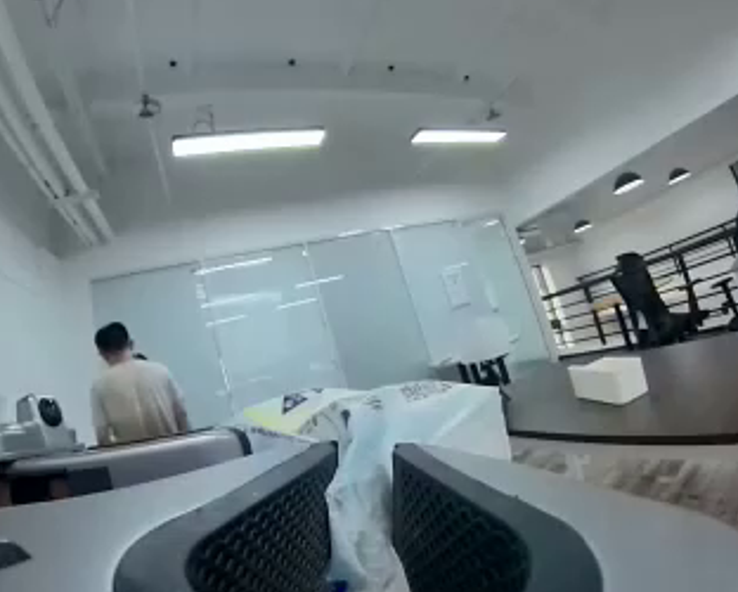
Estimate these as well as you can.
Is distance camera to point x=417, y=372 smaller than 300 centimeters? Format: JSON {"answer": false}
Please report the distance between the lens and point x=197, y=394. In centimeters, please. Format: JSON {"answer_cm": 305.8}
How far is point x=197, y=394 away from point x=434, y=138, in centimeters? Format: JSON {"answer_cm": 330.1}
